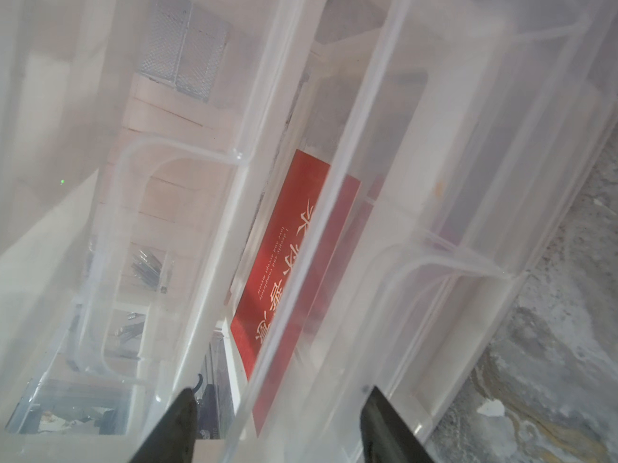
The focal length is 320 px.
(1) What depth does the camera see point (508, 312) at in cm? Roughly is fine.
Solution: Roughly 16 centimeters
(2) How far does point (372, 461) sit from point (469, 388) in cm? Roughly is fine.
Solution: Roughly 10 centimeters
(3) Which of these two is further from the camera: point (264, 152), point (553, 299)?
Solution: Point (553, 299)
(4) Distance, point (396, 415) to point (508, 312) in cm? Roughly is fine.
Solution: Roughly 11 centimeters
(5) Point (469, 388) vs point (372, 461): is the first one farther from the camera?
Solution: Yes
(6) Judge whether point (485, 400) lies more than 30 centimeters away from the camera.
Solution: No
